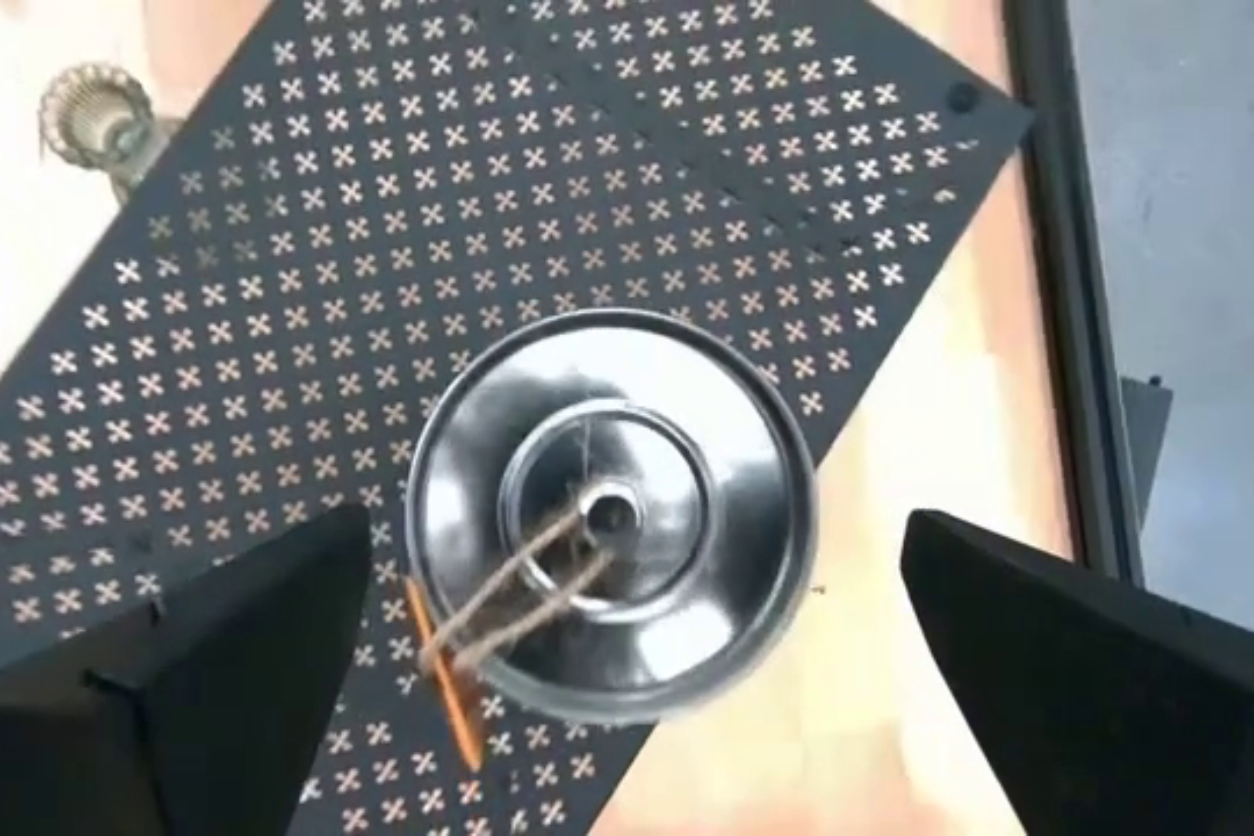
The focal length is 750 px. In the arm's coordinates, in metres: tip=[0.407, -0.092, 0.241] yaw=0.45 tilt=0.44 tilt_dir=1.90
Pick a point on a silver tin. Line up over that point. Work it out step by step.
Silver tin: at (607, 512)
Spot straight below the gripper: (625, 531)
Offset right in the image: about -0.003 m
Offset up in the image: about 0.003 m
Image right, in the arm's axes = (cos(yaw), sin(yaw)) = (cos(0.45), sin(0.45)) = (0.900, 0.435)
Image up, in the arm's axes = (-sin(yaw), cos(yaw)) = (-0.435, 0.900)
Move = offset right * image right + offset up * image up = -0.003 * (0.900, 0.435) + 0.003 * (-0.435, 0.900) = (-0.004, 0.001) m
Target = tip + move = (0.407, -0.092) + (-0.004, 0.001) = (0.403, -0.091) m
Distance to move = sqrt((-0.004)^2 + 0.001^2) = 0.004 m
Lined up already (within 0.02 m)? 0.004 < 0.02, so yes
